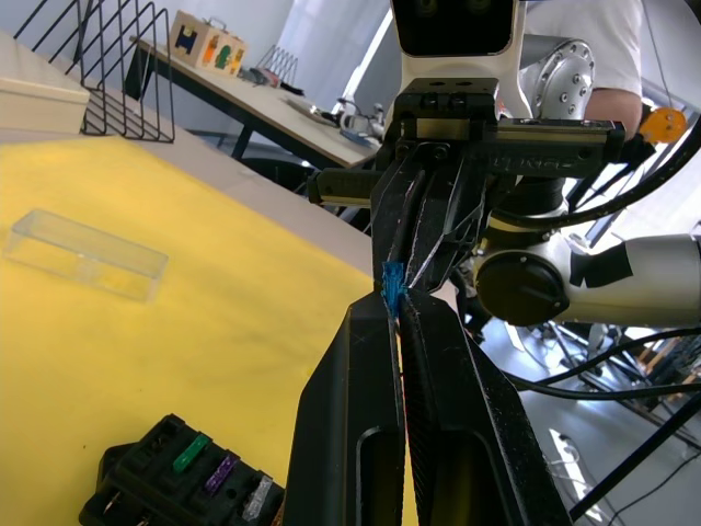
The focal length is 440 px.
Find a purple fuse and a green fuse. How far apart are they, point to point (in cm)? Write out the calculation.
Purple fuse: at (225, 468), depth ≈ 18.3 cm
Green fuse: at (198, 444), depth ≈ 18.7 cm
Gap across the image ≈ 1.5 cm
Depth gap = 18.7 - 18.3 = 0.4 cm
Distance = √(gap across the image² + depth gap²) = √(1.5² + 0.4²) = 1.6 cm
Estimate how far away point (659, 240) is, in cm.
31.4
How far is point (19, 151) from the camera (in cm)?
38.6
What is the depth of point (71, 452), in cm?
19.3
